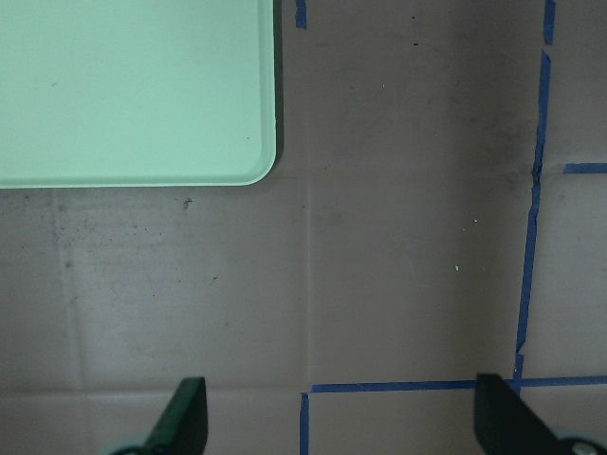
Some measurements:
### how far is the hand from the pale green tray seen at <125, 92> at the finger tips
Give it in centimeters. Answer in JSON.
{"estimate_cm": 35.9}

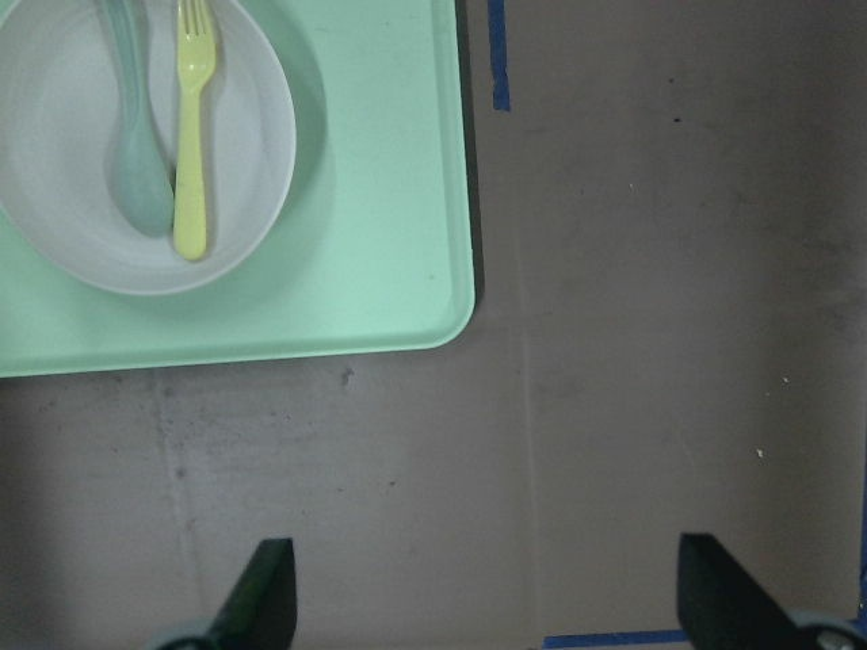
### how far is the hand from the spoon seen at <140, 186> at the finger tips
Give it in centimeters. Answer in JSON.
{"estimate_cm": 34.7}

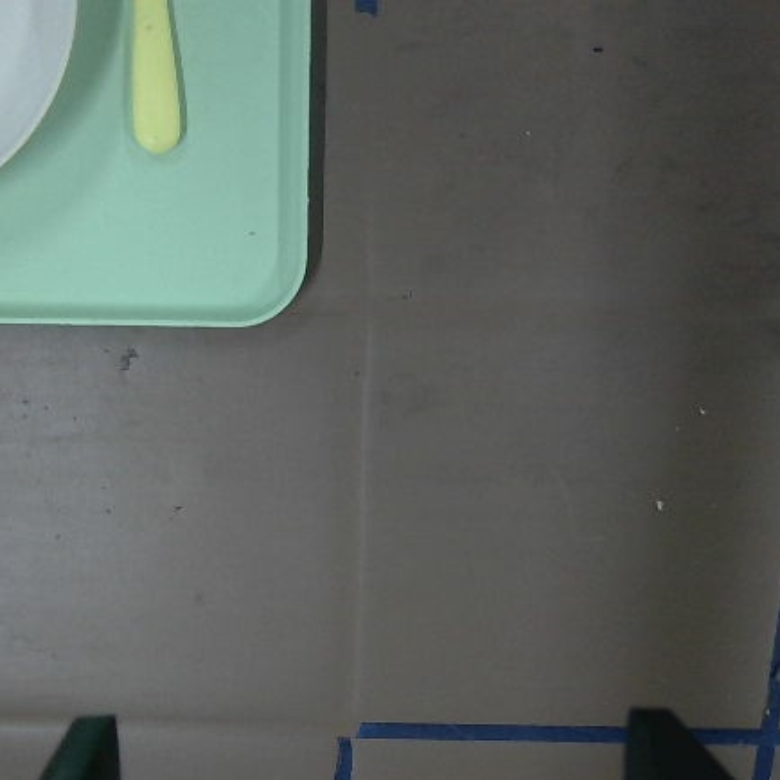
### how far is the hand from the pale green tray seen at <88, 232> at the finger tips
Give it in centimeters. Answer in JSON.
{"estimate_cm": 31.2}

